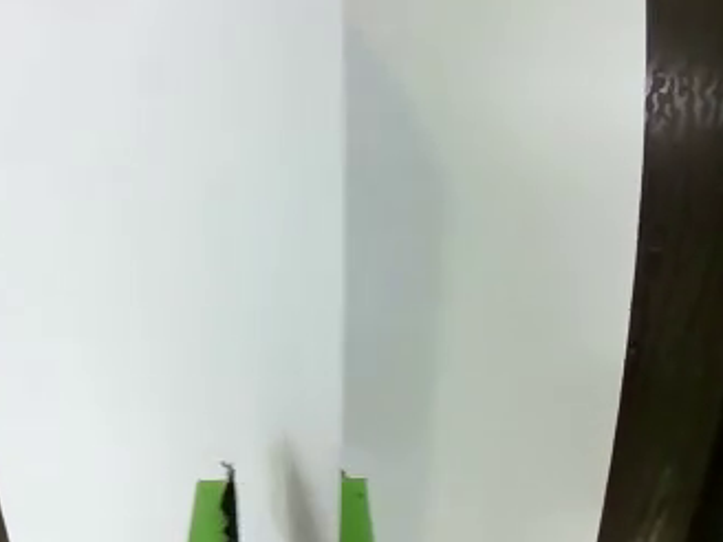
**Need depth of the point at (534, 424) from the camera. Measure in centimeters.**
18 centimeters

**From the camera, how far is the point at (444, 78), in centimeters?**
16 centimeters

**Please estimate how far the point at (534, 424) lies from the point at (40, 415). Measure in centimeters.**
17 centimeters

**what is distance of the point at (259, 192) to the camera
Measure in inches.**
7 inches

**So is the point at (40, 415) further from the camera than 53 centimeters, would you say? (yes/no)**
no

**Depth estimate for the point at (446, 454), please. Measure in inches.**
7 inches

